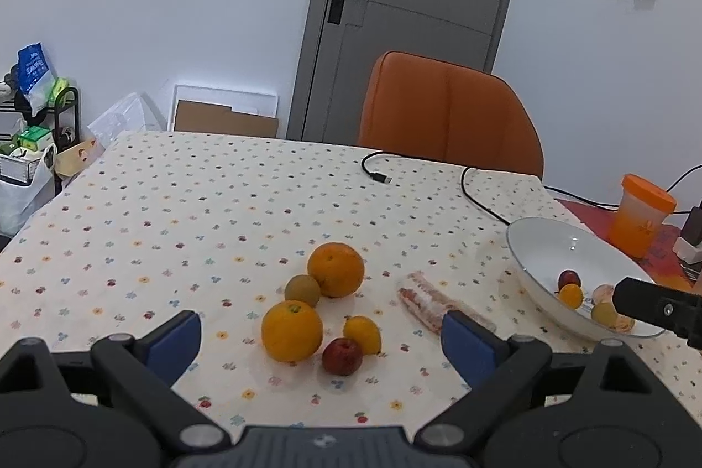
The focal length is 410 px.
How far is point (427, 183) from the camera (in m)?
0.56
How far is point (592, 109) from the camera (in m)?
1.10
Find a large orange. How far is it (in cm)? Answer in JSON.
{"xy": [334, 264], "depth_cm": 29.5}
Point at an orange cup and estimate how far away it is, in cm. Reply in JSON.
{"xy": [645, 206], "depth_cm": 46.5}
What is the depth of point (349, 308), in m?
0.30
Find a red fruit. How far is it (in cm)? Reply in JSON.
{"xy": [341, 359], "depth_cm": 23.5}
